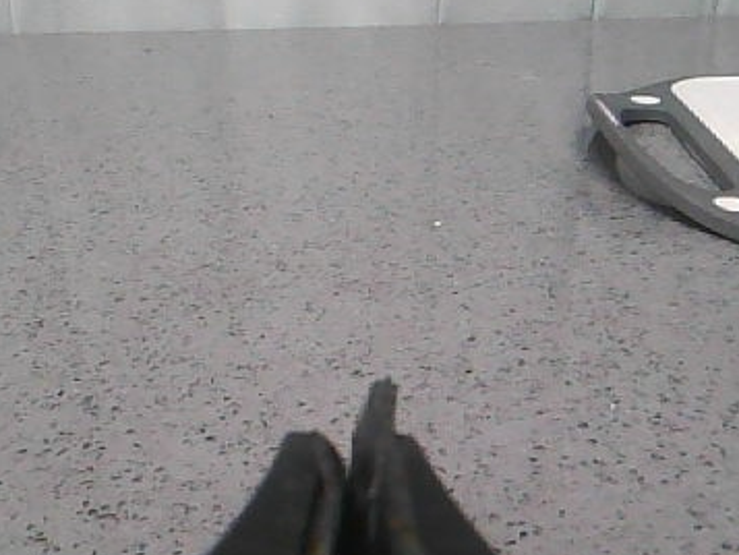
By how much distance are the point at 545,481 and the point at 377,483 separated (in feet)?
0.506

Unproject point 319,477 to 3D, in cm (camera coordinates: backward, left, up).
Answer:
(-10.9, 0.5, -2.1)

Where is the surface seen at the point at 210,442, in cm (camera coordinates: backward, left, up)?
(-27.1, 4.3, -4.4)

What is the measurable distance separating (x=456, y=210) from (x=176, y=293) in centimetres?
12.7

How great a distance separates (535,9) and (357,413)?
55.2 centimetres

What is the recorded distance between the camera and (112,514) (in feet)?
0.804

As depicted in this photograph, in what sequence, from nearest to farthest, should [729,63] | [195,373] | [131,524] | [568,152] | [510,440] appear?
[131,524] < [510,440] < [195,373] < [568,152] < [729,63]

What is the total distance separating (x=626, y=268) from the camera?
0.365 meters

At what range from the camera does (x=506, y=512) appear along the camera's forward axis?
0.243 meters

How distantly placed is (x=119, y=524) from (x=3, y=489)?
0.036m

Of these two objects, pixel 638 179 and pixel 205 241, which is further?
pixel 638 179

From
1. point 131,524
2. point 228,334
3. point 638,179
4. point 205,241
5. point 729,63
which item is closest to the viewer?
point 131,524

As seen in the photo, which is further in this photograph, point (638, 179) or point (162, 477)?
point (638, 179)

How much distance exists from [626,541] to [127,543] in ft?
0.376

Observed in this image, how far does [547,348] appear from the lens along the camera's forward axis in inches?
12.36

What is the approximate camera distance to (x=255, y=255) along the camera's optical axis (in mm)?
384

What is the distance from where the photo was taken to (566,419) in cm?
27.8

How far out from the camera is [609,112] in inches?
18.66

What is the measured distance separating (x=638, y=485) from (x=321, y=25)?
1.889 ft

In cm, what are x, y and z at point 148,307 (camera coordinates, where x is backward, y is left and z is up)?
(-34.6, 7.6, -1.0)

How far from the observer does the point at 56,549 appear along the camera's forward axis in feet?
0.767

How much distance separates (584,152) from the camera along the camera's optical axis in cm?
48.6

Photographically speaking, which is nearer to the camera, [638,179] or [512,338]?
[512,338]
